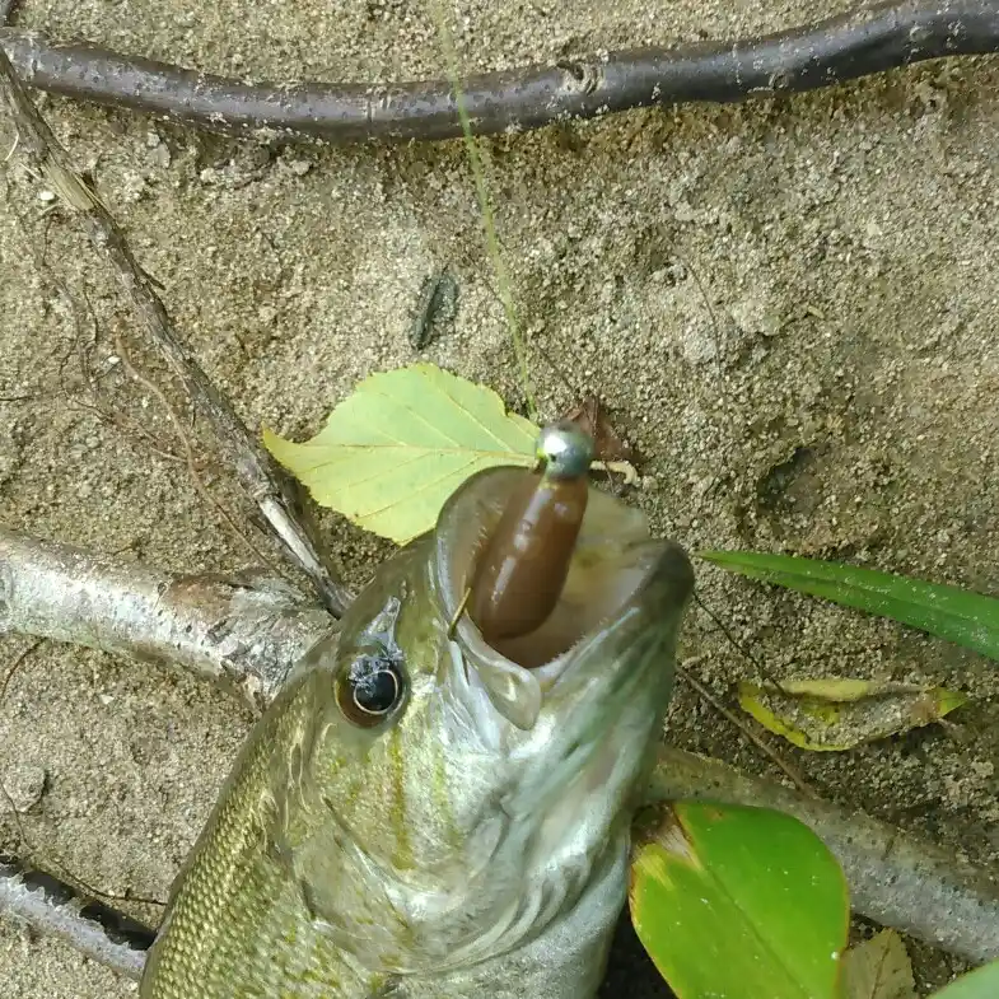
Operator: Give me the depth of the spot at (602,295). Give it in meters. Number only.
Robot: 0.349
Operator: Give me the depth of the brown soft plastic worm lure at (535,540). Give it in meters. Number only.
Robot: 0.233
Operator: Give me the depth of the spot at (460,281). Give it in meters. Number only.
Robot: 0.356
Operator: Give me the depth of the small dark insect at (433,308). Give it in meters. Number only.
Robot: 0.357
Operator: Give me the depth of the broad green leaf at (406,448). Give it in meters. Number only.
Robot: 0.327
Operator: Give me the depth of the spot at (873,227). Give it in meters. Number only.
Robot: 0.339
